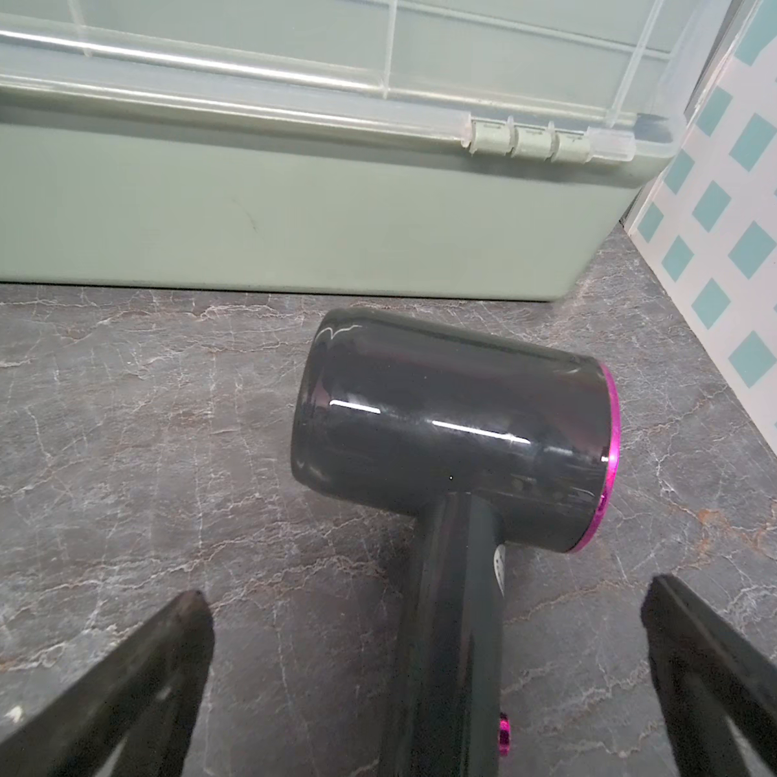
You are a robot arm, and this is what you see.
Depth of the black hair dryer from the viewer? Round it.

5 inches

to point at the black hair dryer how must the gripper move in left right and up down
Round it.

right by 0 inches; up by 1 inch

